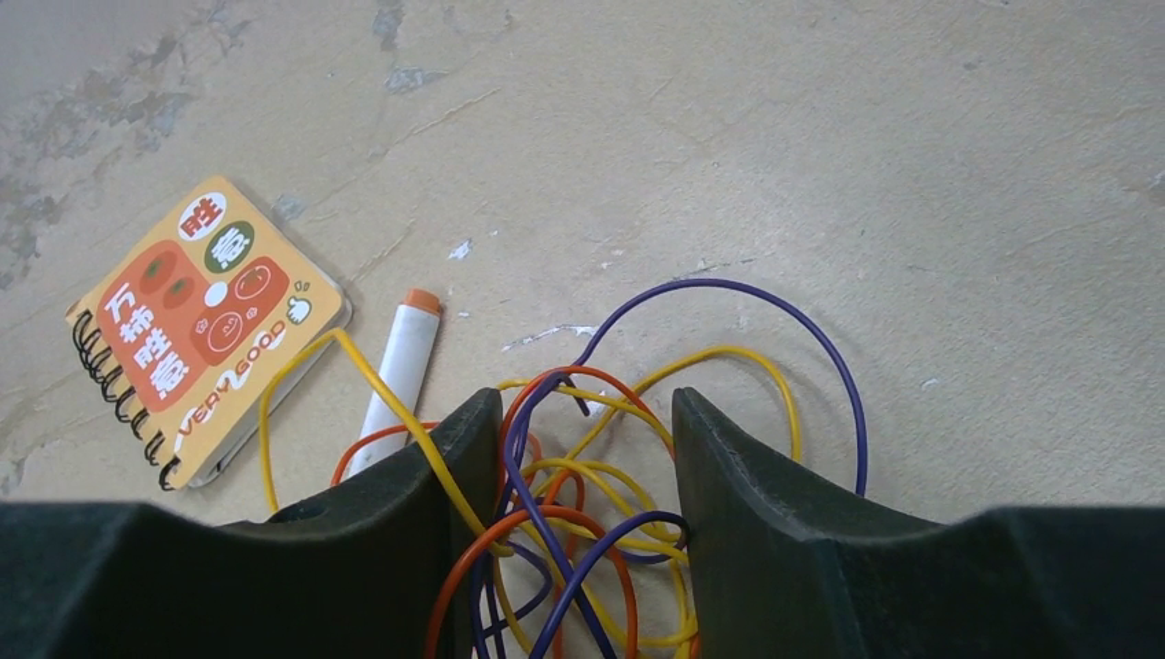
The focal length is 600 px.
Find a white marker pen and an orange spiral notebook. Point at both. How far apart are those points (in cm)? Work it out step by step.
White marker pen: at (397, 364), depth ≈ 17.6 cm
Orange spiral notebook: at (191, 330), depth ≈ 20.6 cm
Gap across the image ≈ 8.3 cm
Depth gap = 20.6 − 17.6 = 3.0 cm
Straight-line distance = √(gap across the image² + depth gap²) = √(8.3² + 3.0²) = 8.8 cm
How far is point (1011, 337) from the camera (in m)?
0.136
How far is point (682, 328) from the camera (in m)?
0.162
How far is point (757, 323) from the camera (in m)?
0.156
